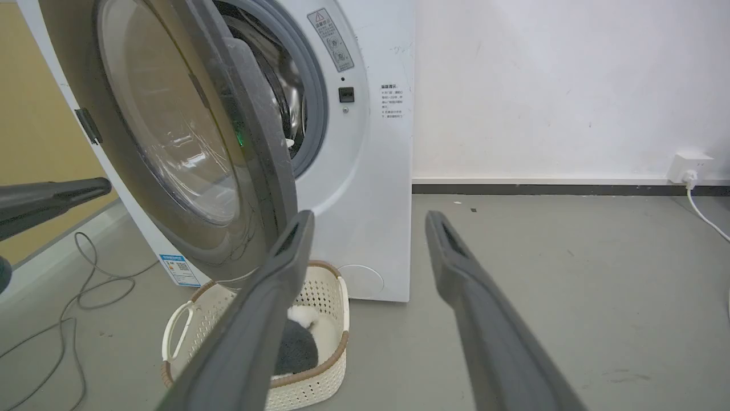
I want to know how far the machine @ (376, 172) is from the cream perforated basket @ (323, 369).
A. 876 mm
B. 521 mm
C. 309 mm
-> C.
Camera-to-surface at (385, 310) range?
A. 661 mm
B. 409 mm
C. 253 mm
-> A.
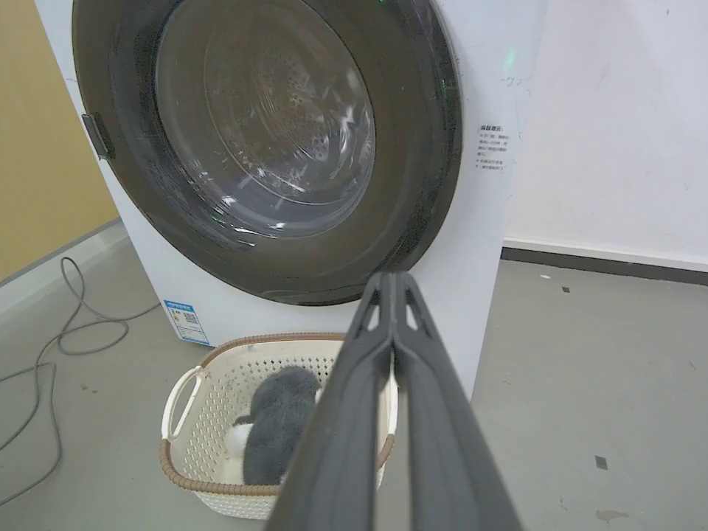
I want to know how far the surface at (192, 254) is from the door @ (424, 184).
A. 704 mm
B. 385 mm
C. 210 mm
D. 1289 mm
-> B.
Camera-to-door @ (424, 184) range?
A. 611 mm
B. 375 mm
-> B.
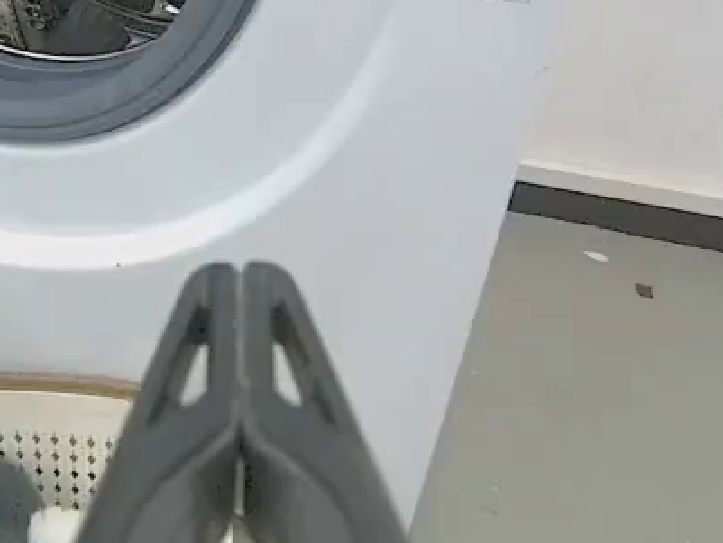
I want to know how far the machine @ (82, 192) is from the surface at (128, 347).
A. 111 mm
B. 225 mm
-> A.
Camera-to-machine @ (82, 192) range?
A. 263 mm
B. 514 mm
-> B.
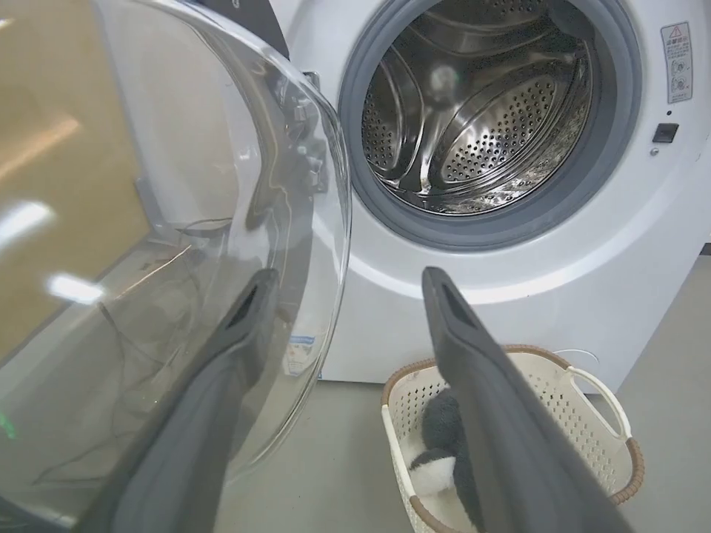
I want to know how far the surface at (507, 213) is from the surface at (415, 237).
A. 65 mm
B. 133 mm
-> B.
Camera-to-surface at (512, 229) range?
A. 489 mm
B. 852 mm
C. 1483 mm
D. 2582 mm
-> A.
